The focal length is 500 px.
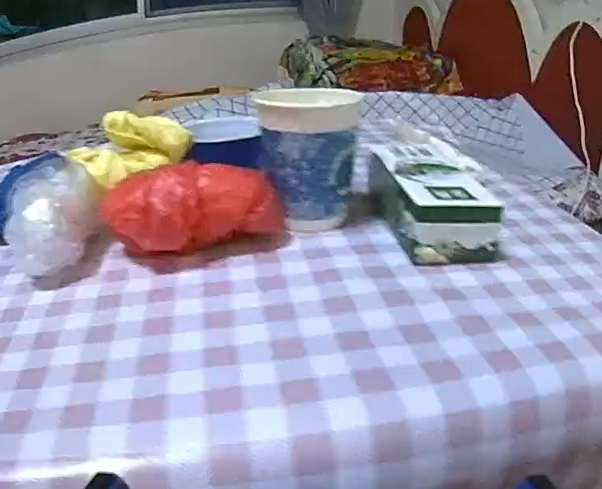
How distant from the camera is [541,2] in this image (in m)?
1.31

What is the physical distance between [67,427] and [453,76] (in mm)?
1835

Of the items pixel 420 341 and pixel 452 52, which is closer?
pixel 420 341

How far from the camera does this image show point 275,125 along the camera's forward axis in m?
0.29

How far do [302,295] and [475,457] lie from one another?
4.58 inches

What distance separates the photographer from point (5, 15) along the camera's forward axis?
1979mm

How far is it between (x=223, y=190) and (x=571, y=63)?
127.0 centimetres

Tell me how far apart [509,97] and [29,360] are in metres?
1.59

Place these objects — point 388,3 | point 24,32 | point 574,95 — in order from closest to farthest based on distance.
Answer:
point 574,95
point 24,32
point 388,3

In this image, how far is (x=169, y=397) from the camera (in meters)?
0.18

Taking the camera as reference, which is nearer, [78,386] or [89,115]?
[78,386]

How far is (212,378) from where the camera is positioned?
0.19 meters

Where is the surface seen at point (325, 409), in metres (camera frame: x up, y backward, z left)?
(-0.060, -0.175, -0.009)

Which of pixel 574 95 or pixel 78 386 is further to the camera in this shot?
pixel 574 95

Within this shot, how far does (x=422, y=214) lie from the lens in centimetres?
26.7

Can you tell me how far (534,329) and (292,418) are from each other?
12.7 centimetres

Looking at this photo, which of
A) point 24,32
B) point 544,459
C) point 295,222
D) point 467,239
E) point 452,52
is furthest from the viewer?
point 24,32

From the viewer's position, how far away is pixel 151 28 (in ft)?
7.22

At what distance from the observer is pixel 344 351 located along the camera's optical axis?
20.7cm

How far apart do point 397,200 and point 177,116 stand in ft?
4.35

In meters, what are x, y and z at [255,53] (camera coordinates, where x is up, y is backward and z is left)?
(0.966, -2.377, 0.226)

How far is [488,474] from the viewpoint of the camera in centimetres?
17.7

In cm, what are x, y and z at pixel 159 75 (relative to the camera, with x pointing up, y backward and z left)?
(84.6, -228.7, 68.3)
